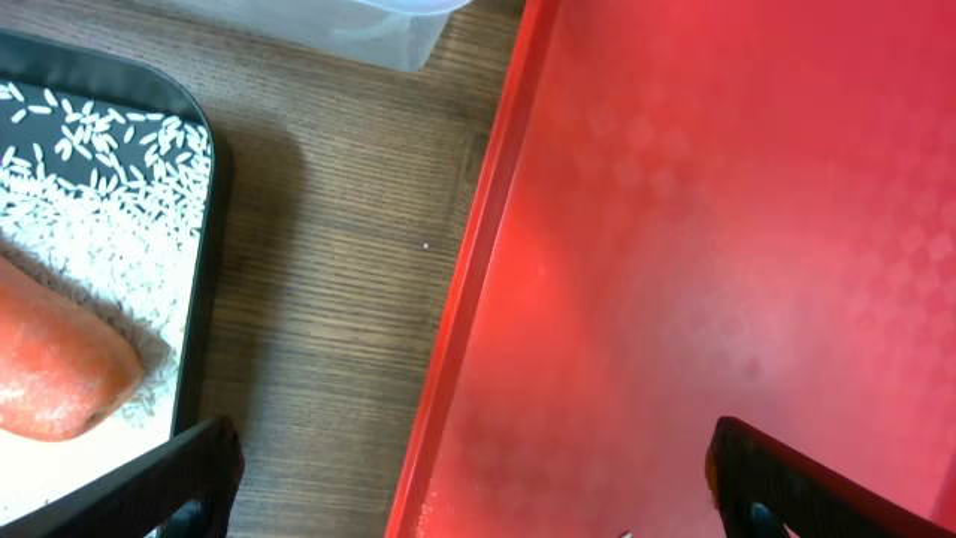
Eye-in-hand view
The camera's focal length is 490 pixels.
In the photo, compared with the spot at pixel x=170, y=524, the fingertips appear higher.
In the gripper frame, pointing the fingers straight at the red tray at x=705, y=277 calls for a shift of 0.103 m to the right and 0.026 m down.
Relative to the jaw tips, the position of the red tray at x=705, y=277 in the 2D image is higher.
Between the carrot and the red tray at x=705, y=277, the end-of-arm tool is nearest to the carrot.
